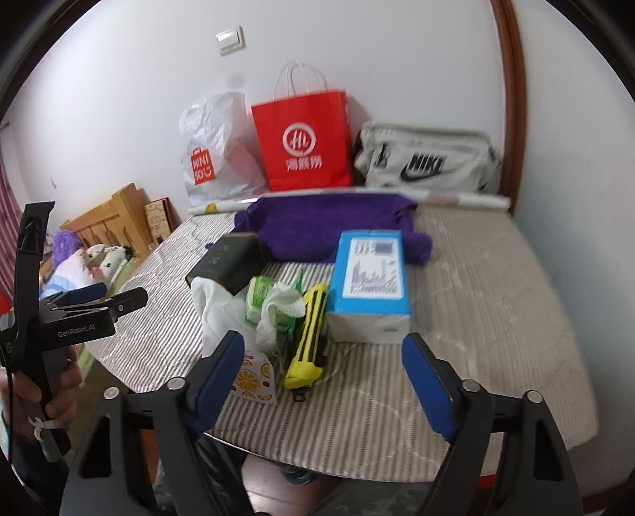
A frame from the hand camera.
point (439, 416) distance to camera ... 0.067 meters
estimated depth of point (342, 448) ... 0.180 meters
point (397, 215) distance from lens ... 0.429 meters
range point (487, 104) to point (397, 215) ... 0.502 meters
point (487, 104) z-depth ... 0.453 meters
point (485, 110) camera range ... 0.469 meters
point (433, 107) z distance from camera ... 0.513 meters
